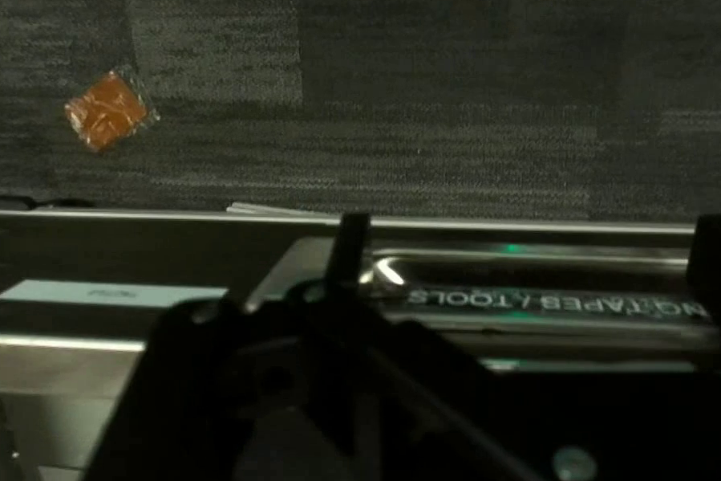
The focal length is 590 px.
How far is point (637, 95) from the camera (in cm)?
107.9
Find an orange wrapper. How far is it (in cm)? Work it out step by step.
Pixel: (107, 112)
Endpoints: (88, 88), (124, 137)
Size in the image = sqrt((124 - 88)^2 + (137 - 88)^2) = 61 px
Actual size: about 11.9 cm
Distance = focal length * actual size / size in the image = 590 * 11.9 / 61 = 115.1 cm
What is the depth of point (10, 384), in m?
0.154
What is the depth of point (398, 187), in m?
1.182
